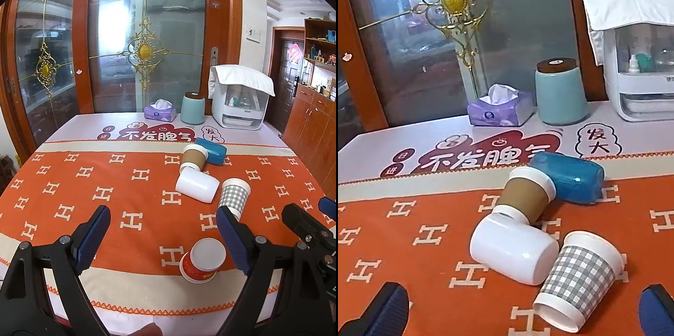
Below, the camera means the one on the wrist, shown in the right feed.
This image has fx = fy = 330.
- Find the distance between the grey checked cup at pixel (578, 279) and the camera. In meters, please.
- I'd say 0.309 m.
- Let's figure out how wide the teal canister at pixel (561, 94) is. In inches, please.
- Probably around 4.4 in.
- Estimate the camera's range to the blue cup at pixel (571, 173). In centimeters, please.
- About 47.4 cm from the camera.
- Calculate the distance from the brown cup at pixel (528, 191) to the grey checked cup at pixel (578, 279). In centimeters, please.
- approx 17.2 cm
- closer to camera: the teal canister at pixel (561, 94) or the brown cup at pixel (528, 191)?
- The brown cup is the nearer one.
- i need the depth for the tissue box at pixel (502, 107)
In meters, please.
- Looks like 0.755 m.
